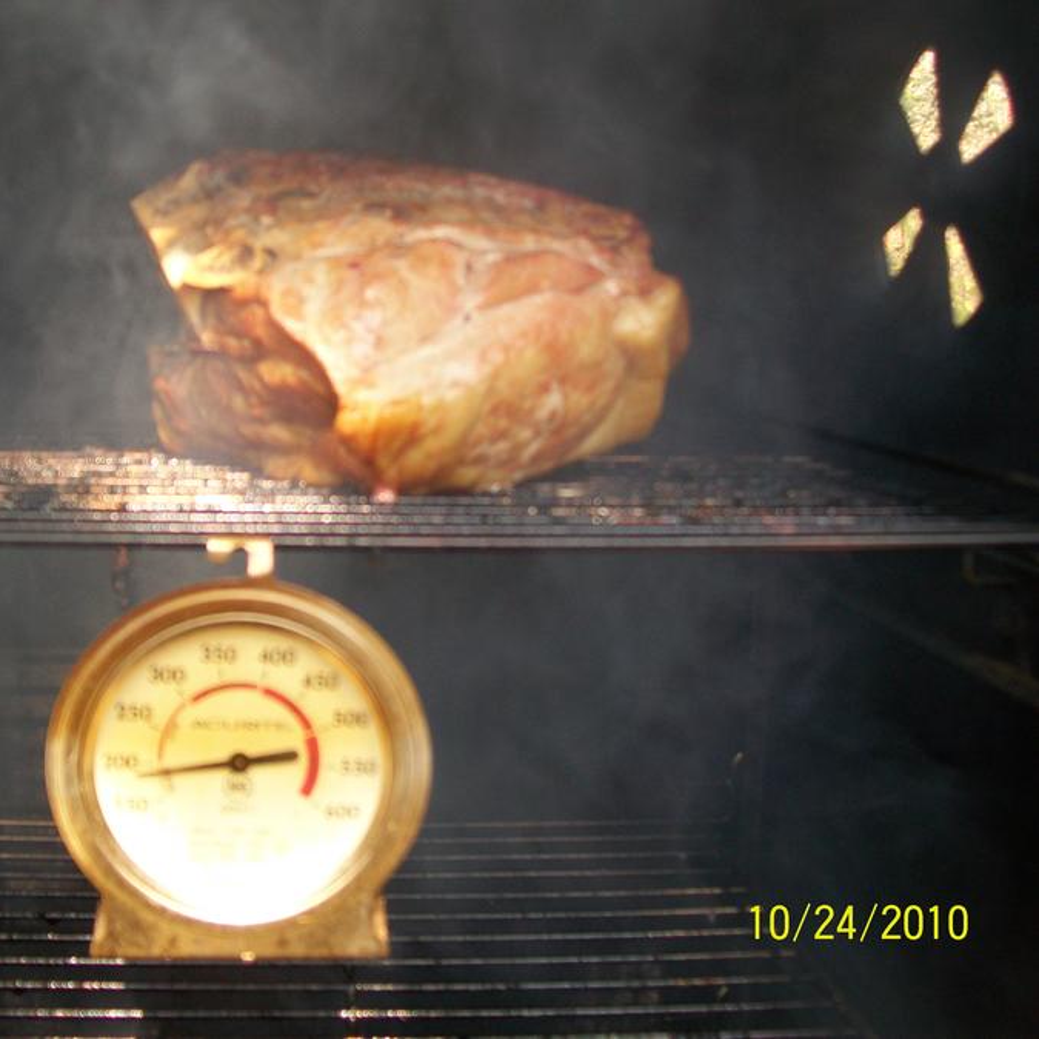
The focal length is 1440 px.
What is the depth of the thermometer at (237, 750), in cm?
35.3
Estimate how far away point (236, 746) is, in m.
0.335
